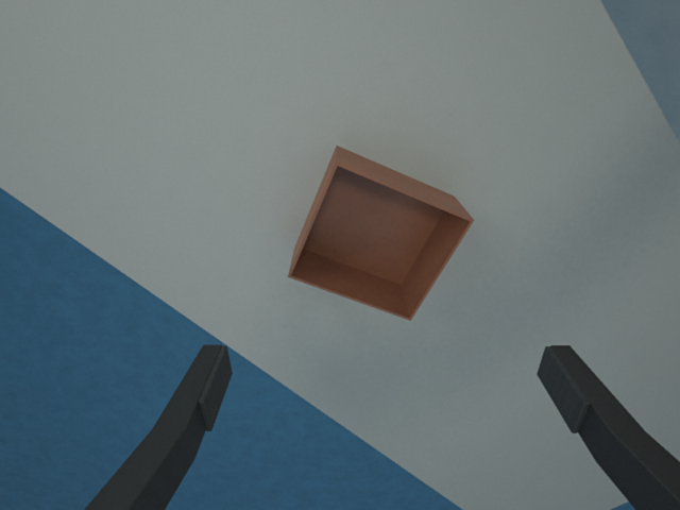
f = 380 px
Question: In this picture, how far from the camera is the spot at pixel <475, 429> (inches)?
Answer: 25.0

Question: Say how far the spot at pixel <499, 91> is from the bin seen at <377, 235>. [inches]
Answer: 8.0

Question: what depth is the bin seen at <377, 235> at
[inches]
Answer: 18.4

